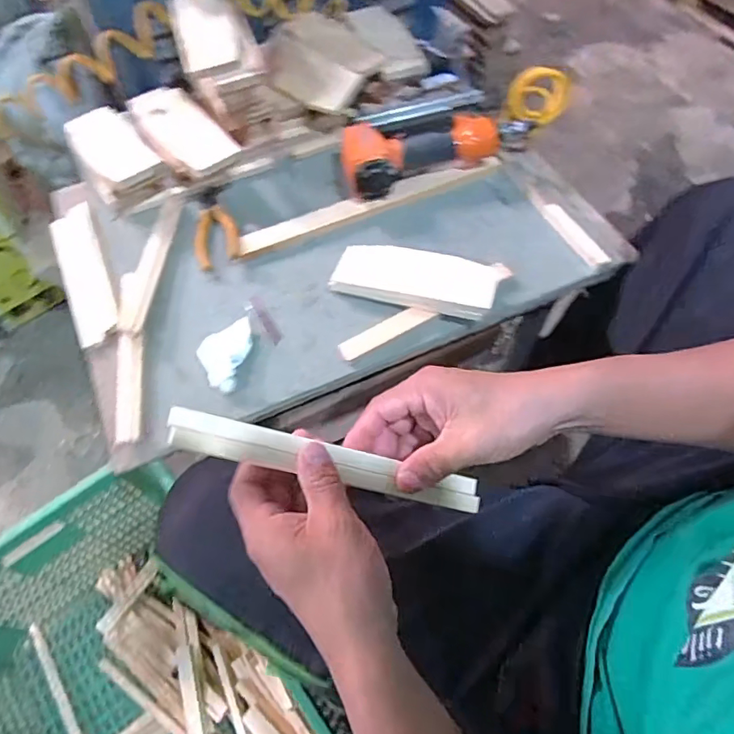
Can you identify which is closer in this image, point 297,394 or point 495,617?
point 495,617

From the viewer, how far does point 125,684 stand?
2.557 feet

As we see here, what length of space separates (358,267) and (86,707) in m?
0.80

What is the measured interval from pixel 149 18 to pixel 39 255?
1.856 feet

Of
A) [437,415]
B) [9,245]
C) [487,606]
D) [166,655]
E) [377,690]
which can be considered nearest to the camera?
[377,690]

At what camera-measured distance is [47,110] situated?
90.5cm

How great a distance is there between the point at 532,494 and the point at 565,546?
64 mm

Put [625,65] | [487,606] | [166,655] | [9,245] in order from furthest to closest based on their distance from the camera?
[625,65]
[9,245]
[166,655]
[487,606]

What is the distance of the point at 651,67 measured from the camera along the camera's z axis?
1623mm

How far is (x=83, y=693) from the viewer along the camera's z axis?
0.79 m

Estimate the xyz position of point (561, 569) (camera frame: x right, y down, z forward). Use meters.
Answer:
(0.152, 0.160, 0.420)

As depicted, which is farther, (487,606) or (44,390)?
(44,390)

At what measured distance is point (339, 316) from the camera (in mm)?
610

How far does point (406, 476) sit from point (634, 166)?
4.594ft

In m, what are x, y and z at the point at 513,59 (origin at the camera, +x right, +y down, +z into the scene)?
(0.392, -0.833, 1.410)

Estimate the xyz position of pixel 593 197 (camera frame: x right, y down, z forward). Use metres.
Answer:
(0.580, -0.438, 1.365)

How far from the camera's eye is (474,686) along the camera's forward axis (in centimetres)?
37.9

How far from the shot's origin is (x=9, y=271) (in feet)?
3.31

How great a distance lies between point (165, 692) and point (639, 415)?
798 mm

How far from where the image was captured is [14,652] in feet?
2.66

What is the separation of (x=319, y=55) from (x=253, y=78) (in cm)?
17.9

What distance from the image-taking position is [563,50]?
1.66 m

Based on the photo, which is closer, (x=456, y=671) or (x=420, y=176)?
(x=456, y=671)
